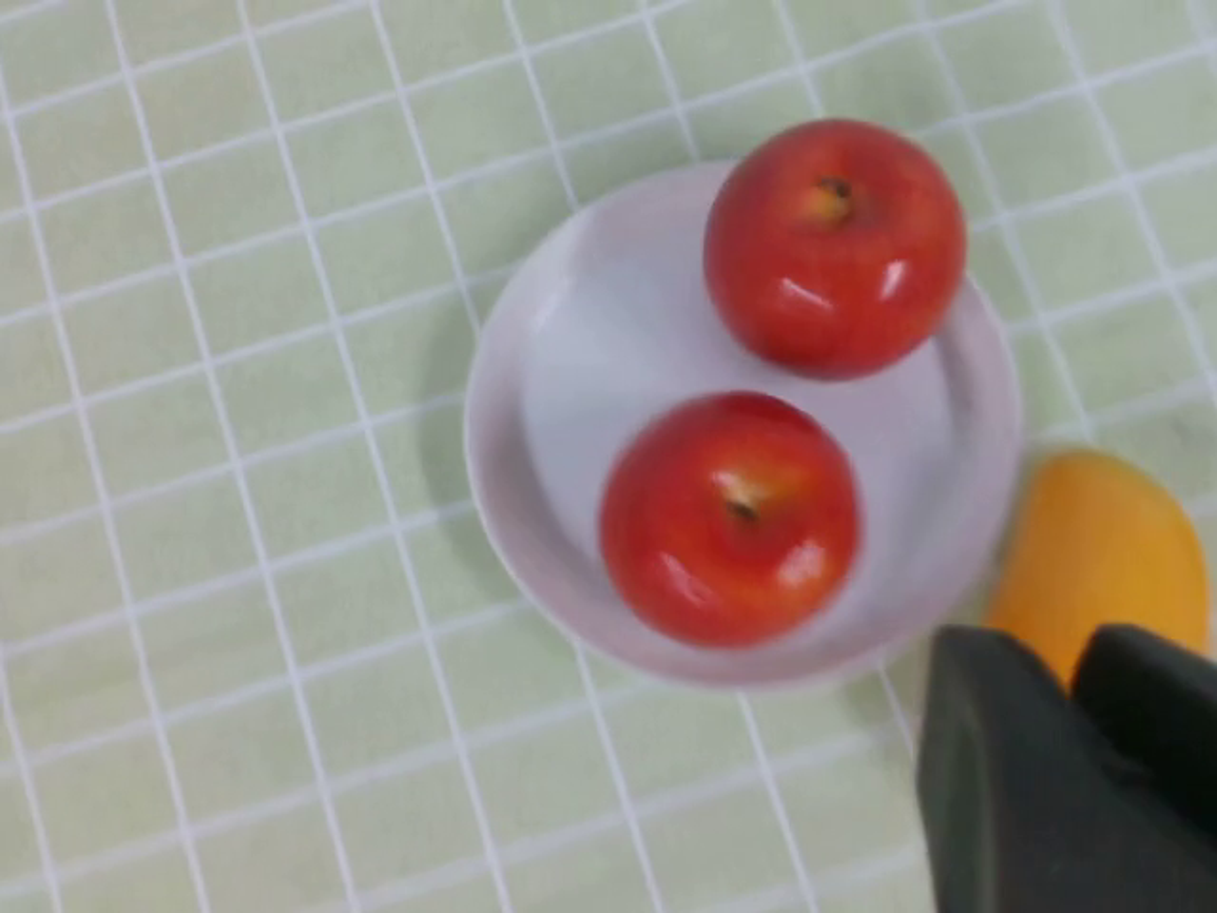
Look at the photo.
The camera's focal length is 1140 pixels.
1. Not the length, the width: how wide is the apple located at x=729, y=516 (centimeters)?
7.7 cm
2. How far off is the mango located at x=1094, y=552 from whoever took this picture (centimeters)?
33.9 cm
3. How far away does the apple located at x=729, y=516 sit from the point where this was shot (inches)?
13.0 in
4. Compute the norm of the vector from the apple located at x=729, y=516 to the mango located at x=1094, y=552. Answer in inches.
4.3 in
